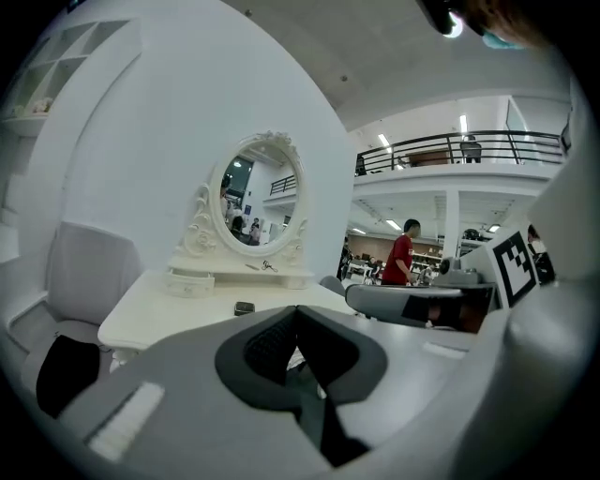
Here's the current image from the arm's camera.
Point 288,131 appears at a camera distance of 76 cm.
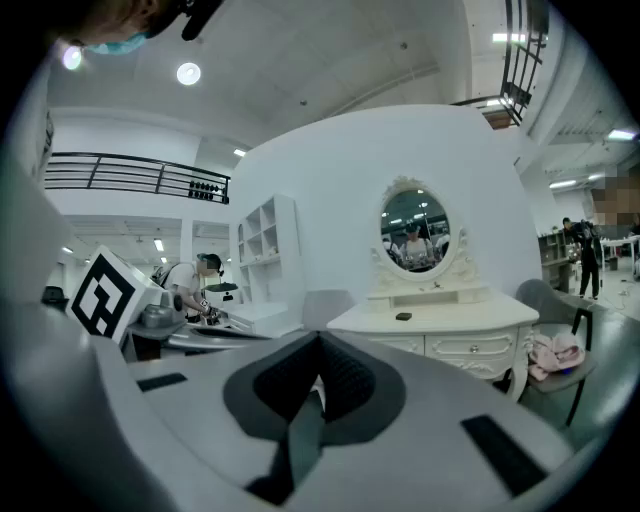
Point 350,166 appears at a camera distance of 120 cm.
